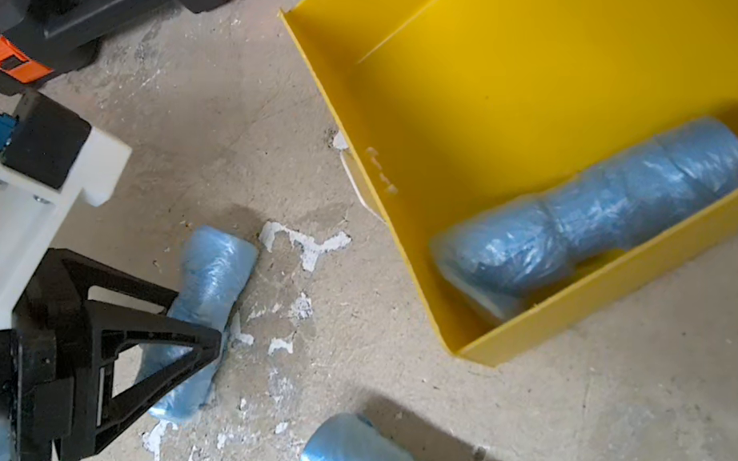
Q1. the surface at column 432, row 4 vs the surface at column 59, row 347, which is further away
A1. the surface at column 432, row 4

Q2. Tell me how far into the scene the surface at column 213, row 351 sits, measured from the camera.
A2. about 11.2 inches

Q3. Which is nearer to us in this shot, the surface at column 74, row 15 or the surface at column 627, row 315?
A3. the surface at column 627, row 315

